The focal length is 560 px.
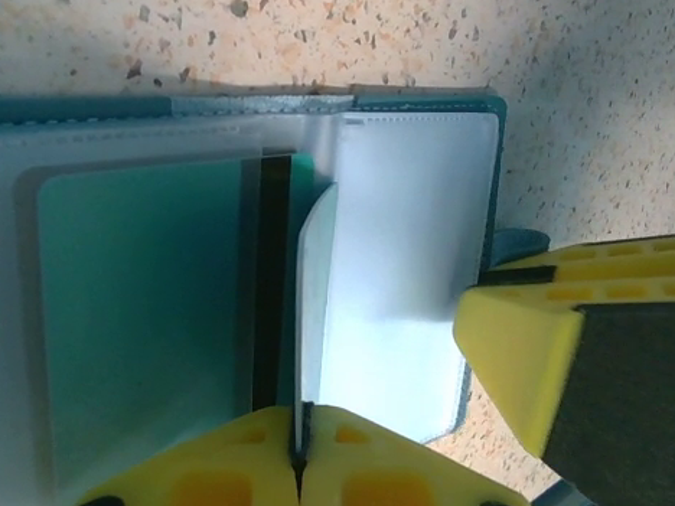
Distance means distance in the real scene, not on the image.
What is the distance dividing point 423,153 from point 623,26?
0.385 ft

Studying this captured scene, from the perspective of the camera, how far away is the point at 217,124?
3.75 inches

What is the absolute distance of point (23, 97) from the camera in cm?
7.7

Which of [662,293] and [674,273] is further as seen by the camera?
[674,273]

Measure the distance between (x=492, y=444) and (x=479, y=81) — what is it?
0.472 feet

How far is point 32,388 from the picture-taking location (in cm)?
8.5

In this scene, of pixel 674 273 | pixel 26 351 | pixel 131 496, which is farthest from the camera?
pixel 674 273

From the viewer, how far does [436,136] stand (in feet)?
0.448

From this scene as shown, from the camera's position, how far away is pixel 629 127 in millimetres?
230

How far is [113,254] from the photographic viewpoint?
0.285 feet

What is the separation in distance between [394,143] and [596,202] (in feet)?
0.441

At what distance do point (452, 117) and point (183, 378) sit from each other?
8.8 centimetres

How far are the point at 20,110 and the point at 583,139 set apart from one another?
0.607ft

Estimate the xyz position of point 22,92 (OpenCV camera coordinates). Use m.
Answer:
(-0.046, -0.023, 0.077)

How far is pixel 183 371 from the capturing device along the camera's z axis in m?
0.102

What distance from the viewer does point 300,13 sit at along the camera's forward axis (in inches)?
4.18

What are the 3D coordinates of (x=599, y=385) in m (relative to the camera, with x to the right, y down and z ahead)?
(0.053, 0.027, 0.119)

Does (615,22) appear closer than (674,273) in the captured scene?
No

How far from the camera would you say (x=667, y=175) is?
27.6 cm

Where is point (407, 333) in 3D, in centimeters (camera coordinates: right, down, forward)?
(1.8, 2.1, 15.0)

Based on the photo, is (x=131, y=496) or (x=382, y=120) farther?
(x=382, y=120)

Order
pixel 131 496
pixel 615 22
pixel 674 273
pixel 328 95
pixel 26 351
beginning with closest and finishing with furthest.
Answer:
pixel 131 496 < pixel 26 351 < pixel 328 95 < pixel 674 273 < pixel 615 22

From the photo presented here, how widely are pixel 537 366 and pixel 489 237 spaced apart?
49 mm
